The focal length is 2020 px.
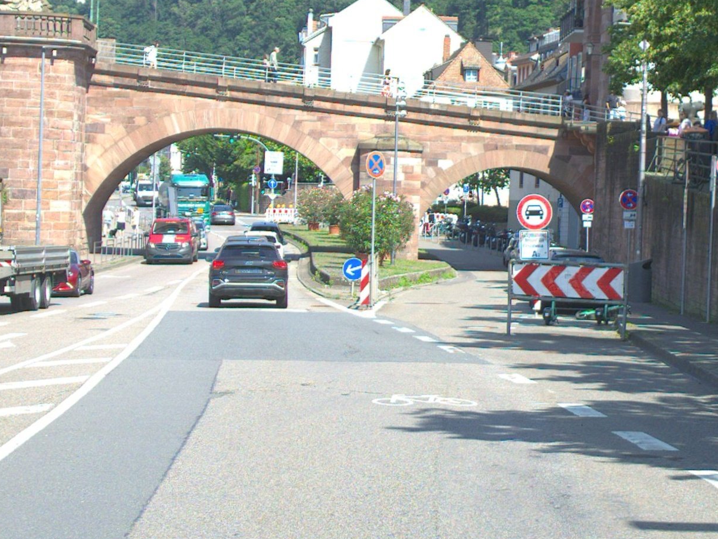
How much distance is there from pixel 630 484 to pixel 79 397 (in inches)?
287

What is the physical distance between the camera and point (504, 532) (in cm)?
1024

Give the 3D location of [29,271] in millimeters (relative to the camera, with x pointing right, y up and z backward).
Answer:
(-6520, -34, -39985)

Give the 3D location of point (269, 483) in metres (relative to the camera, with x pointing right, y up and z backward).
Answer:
(-0.54, -1.29, -12.24)

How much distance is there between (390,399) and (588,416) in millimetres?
2239

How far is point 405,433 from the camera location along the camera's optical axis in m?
15.4

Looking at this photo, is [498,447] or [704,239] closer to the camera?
[498,447]

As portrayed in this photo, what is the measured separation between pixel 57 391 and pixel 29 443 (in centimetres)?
451

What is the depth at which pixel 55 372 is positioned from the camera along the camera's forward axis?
2123 centimetres

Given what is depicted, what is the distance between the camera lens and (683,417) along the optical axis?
17.1 metres

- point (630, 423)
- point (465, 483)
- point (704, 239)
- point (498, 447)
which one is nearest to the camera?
point (465, 483)

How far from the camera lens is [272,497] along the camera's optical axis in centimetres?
1152

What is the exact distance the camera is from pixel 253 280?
44.5 meters

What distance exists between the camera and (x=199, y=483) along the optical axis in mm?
12190

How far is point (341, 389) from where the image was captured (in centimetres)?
1948

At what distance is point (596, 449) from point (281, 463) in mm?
2415

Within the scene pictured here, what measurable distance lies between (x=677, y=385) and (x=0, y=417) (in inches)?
312

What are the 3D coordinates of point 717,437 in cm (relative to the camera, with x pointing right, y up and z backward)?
(272, -126, -1527)

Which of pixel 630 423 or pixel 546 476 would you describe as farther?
pixel 630 423

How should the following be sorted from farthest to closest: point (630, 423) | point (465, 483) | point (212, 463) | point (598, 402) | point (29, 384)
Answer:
point (29, 384)
point (598, 402)
point (630, 423)
point (212, 463)
point (465, 483)

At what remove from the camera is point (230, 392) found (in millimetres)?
19173

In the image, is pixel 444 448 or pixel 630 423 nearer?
pixel 444 448

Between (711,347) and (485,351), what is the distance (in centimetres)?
296
